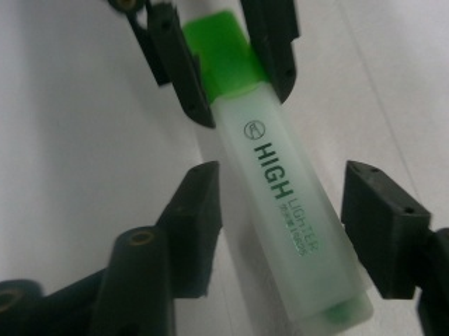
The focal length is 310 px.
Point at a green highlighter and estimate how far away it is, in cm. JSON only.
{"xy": [316, 269], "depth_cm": 8.3}
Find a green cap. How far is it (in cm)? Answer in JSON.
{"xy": [233, 73], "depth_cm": 11.3}
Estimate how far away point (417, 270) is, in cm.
7.1
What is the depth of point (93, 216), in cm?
12.5
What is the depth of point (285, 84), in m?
0.11
